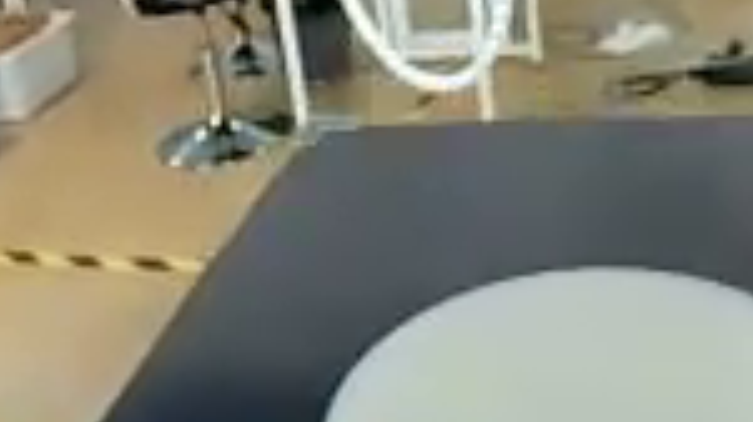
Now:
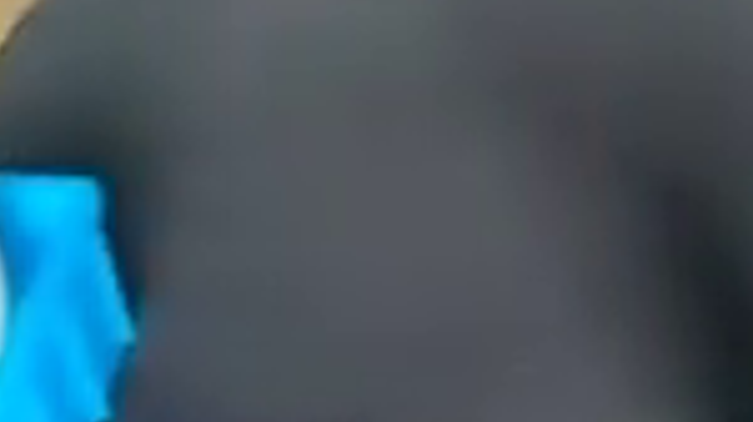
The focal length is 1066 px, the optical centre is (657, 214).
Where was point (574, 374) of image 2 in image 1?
out of view
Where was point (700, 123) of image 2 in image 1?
out of view
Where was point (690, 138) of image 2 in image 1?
out of view
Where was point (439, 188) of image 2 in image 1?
out of view
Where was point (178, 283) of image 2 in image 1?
out of view
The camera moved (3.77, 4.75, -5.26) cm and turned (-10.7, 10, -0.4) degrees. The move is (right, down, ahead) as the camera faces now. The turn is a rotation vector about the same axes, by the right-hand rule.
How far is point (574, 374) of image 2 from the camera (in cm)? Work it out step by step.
Match in image 1: out of view, so can't triangulate
Depth by eye ~ 36.7 cm
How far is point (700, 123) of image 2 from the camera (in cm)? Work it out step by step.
Match in image 1: out of view, so can't triangulate
Depth by eye ~ 49.2 cm
